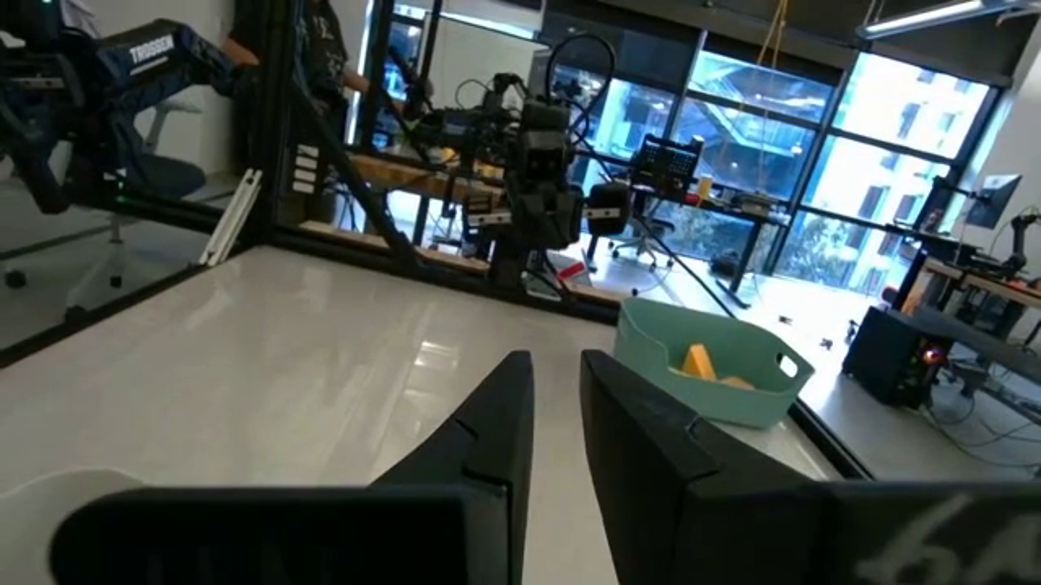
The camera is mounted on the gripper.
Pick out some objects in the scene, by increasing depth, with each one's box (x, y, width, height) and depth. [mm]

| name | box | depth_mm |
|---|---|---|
| green plastic basket | [613, 297, 202, 130] | 533 |
| orange block | [682, 344, 34, 36] | 587 |
| office chair | [65, 99, 142, 221] | 2310 |
| black computer tower | [843, 307, 110, 103] | 3037 |
| computer monitor | [966, 174, 55, 55] | 3404 |
| computer monitor | [631, 135, 73, 67] | 3987 |
| standing desk | [587, 198, 204, 111] | 4421 |

